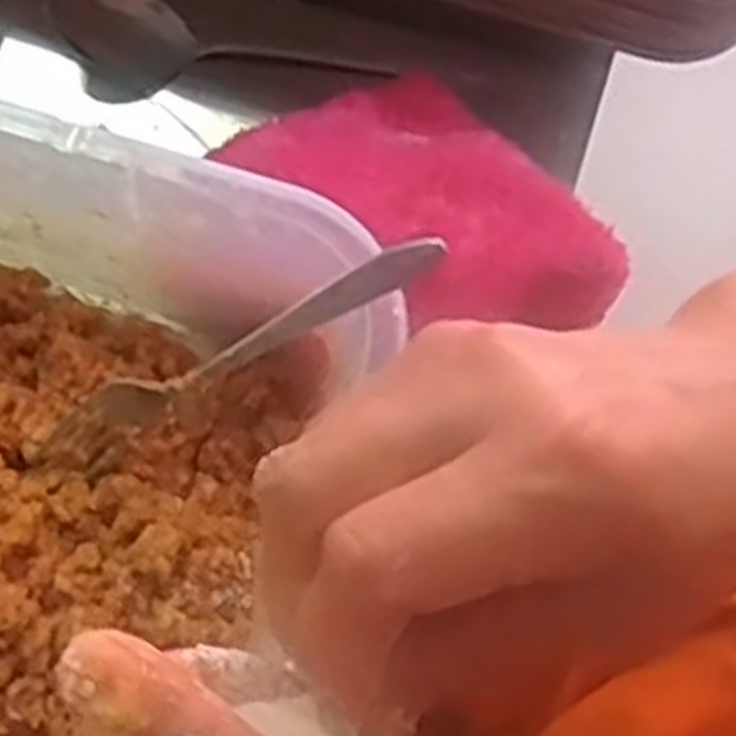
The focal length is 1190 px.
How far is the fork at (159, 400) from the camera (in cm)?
36.2
